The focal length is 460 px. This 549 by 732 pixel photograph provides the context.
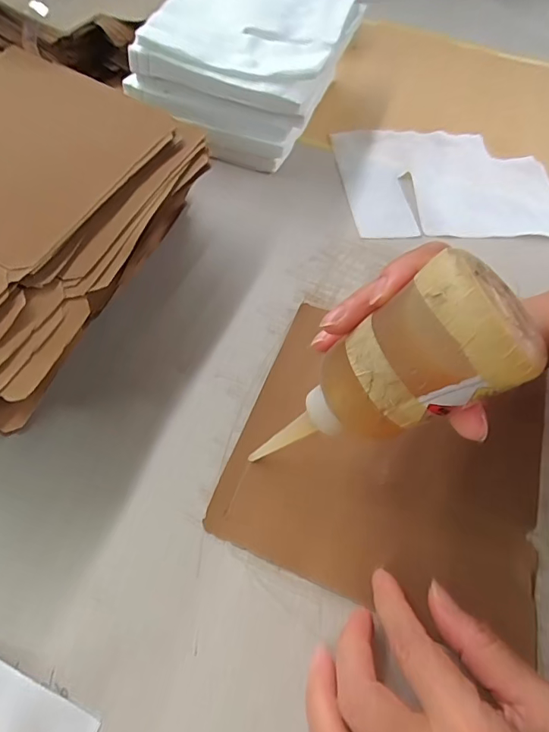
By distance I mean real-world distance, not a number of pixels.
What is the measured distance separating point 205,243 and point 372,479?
0.246 metres

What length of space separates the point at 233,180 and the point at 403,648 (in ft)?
1.348

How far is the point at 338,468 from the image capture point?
0.313 meters

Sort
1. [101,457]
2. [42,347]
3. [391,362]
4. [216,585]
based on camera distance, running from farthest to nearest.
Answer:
1. [101,457]
2. [216,585]
3. [42,347]
4. [391,362]

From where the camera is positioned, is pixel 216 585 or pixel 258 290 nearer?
pixel 216 585

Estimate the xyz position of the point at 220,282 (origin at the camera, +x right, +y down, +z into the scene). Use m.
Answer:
(-0.046, -0.072, 0.391)

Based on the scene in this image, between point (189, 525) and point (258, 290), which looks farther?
point (258, 290)

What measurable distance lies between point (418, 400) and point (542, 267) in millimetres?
319

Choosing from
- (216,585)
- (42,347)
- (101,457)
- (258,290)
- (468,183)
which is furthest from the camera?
(468,183)

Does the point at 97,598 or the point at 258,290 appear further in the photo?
the point at 258,290

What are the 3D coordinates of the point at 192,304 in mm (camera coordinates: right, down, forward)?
(-68, -52, 380)

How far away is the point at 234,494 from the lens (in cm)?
30.1

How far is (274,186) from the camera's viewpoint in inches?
18.31

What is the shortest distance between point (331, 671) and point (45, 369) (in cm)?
20.8

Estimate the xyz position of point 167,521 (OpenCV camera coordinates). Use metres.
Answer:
(-0.065, 0.093, 0.288)

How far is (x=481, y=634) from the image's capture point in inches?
9.45

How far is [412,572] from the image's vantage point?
286mm

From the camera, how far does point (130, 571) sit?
0.898ft

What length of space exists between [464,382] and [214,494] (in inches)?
6.74

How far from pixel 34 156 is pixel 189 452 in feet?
0.858

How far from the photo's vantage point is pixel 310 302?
15.24 inches

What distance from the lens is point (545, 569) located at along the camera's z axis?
0.955 feet

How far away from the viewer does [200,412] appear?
1.067 feet
